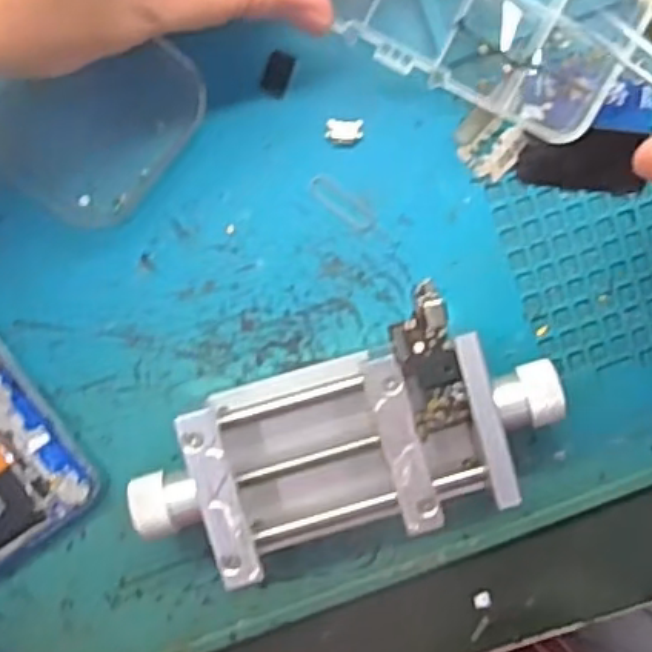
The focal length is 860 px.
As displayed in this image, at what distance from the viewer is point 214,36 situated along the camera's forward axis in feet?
0.91

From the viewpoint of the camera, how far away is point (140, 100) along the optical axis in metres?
0.28

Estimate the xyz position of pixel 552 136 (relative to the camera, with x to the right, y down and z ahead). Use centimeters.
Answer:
(7.4, -6.2, 27.5)

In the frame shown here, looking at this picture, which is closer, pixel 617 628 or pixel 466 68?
pixel 466 68

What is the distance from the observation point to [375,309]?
292 mm

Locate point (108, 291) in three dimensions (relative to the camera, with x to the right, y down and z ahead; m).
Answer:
(-0.071, -0.012, 0.290)

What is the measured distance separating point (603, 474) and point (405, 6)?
0.565ft

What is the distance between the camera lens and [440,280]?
292 mm

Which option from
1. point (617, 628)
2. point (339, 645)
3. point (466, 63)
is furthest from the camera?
point (617, 628)

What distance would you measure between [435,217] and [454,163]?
0.062ft

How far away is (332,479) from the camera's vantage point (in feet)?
0.97

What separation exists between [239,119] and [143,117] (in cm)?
3.0

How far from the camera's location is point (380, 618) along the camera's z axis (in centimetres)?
30.8

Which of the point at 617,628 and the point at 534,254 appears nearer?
the point at 534,254

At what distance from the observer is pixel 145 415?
29.5cm

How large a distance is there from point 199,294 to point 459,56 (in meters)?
0.12

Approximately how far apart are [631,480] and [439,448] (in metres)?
0.07

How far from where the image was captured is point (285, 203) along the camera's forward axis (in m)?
0.29

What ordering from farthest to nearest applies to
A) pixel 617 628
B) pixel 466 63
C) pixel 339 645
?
pixel 617 628
pixel 339 645
pixel 466 63

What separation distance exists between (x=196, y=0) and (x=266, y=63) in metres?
0.06

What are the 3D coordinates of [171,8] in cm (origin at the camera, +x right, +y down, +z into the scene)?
(-4.0, -8.3, 22.6)

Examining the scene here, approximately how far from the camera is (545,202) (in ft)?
0.94
